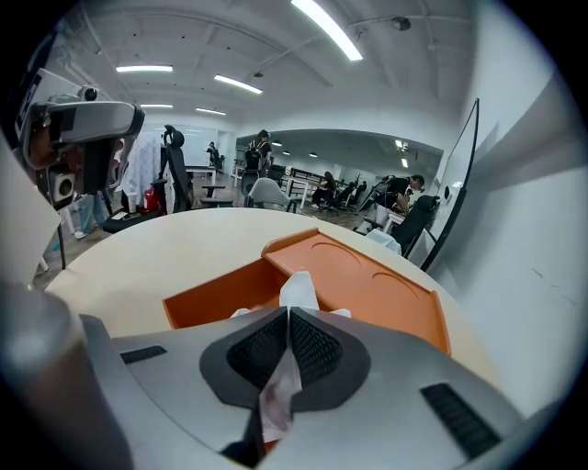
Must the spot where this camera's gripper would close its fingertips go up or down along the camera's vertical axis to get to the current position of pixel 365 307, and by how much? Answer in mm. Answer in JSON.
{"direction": "down", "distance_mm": 31}

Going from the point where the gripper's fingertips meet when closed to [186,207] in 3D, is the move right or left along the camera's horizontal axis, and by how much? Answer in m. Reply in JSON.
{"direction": "left", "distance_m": 0.798}

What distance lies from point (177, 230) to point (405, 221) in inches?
70.65

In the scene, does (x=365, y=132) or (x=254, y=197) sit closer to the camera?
(x=254, y=197)

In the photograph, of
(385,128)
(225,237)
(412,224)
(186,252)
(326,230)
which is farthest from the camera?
(385,128)

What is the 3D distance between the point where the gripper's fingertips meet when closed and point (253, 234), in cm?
29.4

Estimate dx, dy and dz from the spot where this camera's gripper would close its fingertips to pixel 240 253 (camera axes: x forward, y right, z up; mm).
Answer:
(188, -109, 17)

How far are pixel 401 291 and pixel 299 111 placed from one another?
15.325 feet

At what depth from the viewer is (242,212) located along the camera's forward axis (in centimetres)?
47.9

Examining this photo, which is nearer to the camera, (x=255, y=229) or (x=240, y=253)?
(x=240, y=253)

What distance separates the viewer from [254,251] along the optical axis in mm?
312

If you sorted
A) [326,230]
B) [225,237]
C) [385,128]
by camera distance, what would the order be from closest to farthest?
[225,237] → [326,230] → [385,128]

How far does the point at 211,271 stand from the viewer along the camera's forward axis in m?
0.229

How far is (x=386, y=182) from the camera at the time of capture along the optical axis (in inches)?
71.05

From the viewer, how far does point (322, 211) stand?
3.989 m

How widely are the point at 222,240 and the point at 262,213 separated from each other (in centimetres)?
23.0

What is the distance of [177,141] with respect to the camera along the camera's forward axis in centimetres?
75.8

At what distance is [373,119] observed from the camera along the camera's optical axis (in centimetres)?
204.8

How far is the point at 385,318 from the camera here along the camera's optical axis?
134 mm

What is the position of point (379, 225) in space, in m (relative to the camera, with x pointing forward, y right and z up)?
(1.513, 1.054, 0.147)

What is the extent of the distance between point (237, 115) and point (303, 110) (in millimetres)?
3345

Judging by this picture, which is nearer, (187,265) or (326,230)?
(187,265)

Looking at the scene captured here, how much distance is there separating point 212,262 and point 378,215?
2.318m

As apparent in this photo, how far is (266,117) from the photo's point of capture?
4003 millimetres

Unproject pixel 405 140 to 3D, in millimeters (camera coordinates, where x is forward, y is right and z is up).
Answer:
(1853, 2120, 1818)

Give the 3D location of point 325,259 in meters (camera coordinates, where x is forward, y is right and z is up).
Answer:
(0.220, 0.054, -0.036)

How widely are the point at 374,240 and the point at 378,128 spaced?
2.590m
